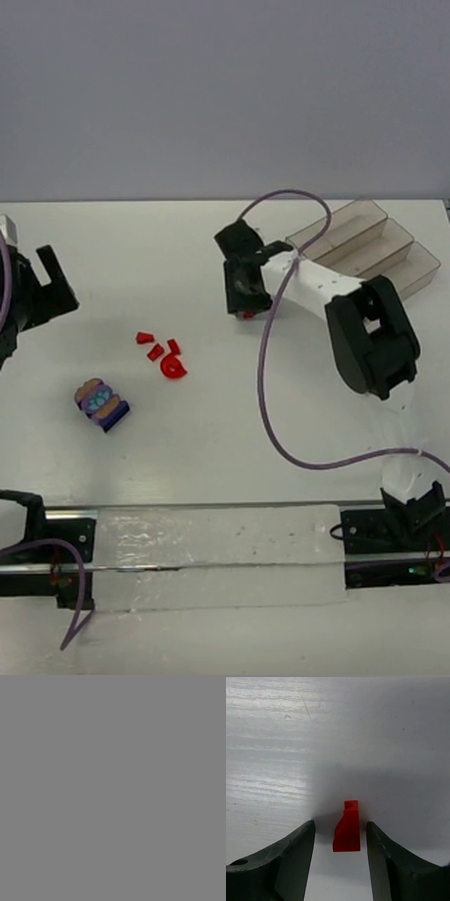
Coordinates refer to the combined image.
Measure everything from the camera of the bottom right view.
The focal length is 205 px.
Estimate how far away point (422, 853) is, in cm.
15.7
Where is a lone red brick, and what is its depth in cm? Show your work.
Position in the image: (347, 827)
Edges: (345, 801), (346, 851)
Apparent size = √((346 - 345)² + (851 - 801)²) = 50 px
Physical size ≈ 3.4 cm
Depth = focal length × physical size / apparent size = 205 × 3.4 / 50 = 13.9 cm
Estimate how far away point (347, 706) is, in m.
0.117
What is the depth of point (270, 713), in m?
0.119
